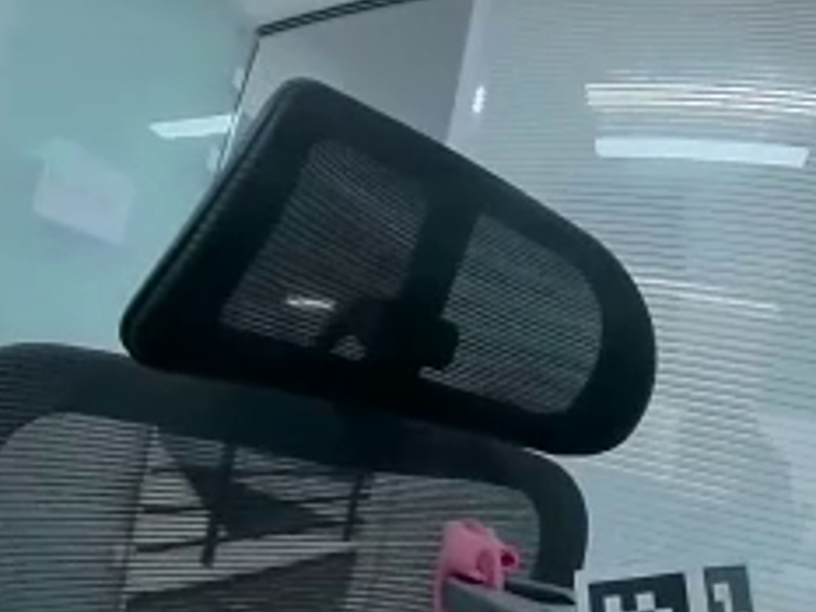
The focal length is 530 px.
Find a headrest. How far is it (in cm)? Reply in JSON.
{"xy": [355, 264], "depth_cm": 29.0}
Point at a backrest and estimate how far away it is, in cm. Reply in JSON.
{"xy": [113, 526], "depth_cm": 28.9}
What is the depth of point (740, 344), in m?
0.932
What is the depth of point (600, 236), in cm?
111.0
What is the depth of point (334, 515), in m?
0.380
